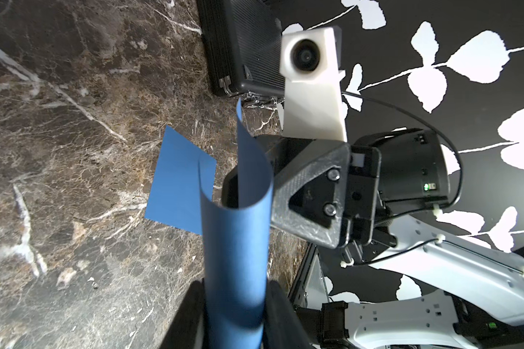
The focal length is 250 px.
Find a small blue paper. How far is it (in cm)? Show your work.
Location: (174, 198)
Endpoints: (172, 226), (193, 144)
Size in the image = √((193 − 172)² + (226 − 144)²) = 85 px
True size ≈ 11.6 cm
Depth = focal length × true size / size in the image = 250 × 11.6 / 85 = 34.1 cm
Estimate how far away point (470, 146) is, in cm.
59.9
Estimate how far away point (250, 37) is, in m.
0.47
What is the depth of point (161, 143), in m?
0.32
